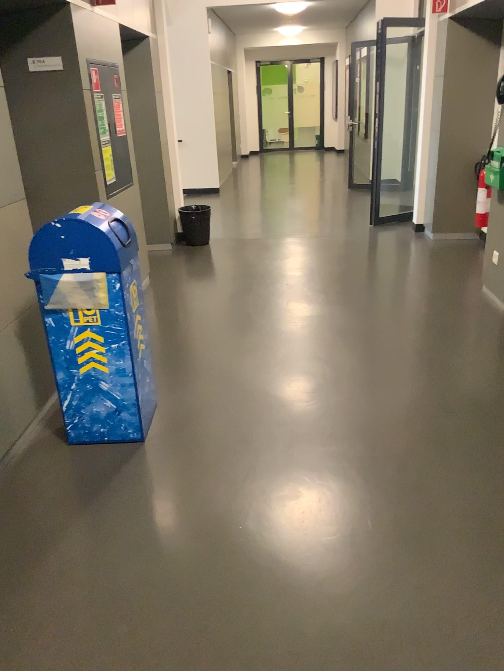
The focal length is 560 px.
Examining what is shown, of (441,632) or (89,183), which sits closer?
(441,632)

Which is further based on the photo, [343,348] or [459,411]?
[343,348]

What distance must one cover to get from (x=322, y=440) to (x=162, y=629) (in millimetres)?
1163

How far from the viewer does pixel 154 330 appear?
3.99 m

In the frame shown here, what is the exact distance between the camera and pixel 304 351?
11.6 ft

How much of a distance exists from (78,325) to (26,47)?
2102 mm

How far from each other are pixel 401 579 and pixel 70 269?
1.71 meters

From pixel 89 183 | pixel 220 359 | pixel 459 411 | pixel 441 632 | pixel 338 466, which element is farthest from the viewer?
pixel 89 183

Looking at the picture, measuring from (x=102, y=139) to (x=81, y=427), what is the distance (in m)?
2.20

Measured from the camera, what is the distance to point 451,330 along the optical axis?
3.73m

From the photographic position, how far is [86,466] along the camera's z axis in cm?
250

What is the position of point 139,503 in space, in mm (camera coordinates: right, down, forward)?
(-450, 706, 2246)

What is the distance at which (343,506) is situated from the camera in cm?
218

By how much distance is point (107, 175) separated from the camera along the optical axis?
4102 millimetres

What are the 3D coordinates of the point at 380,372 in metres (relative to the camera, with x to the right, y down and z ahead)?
(0.75, 0.25, 3.22)

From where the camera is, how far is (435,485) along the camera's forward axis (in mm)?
2275

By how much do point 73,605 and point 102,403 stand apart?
96 centimetres

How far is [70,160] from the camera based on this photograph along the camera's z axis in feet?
12.3

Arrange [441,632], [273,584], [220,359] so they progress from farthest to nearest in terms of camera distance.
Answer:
1. [220,359]
2. [273,584]
3. [441,632]

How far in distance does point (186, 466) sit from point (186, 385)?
79 cm

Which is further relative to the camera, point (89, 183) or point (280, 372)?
point (89, 183)

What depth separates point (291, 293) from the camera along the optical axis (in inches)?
180

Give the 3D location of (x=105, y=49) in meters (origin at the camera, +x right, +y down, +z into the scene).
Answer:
(-0.98, -1.88, 3.77)
